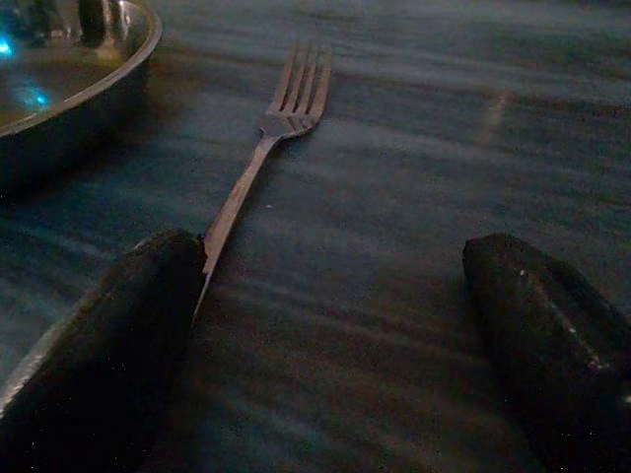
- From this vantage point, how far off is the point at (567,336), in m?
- 0.061 m
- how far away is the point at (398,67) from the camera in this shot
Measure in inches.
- 7.5 in
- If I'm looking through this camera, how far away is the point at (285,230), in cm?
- 11.8 cm
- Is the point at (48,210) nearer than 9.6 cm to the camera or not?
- no
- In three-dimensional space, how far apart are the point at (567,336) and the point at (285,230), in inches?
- 3.0 in
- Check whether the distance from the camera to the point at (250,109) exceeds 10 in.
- no
